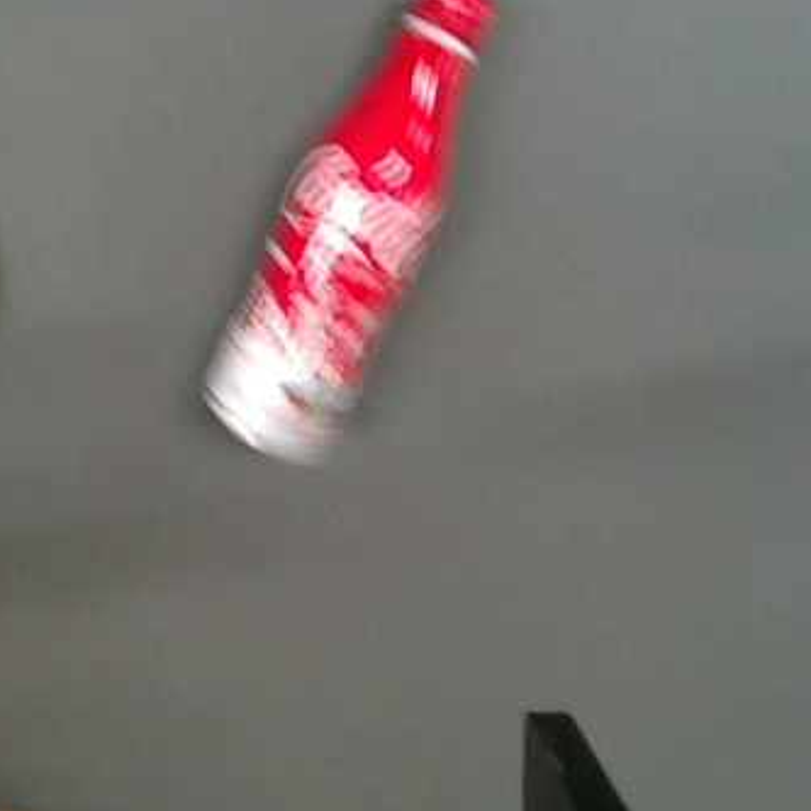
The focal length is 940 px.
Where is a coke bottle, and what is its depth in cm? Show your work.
Location: (347, 242)
Endpoints: (288, 183), (427, 243)
Apparent size = √((427 - 288)² + (243 - 183)²) = 151 px
Real size ≈ 6.0 cm
Distance from the camera = focal length × real size / apparent size = 940 × 6.0 / 151 = 37.4 cm
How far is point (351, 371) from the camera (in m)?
0.38
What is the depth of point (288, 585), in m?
0.45
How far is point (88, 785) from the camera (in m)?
0.48
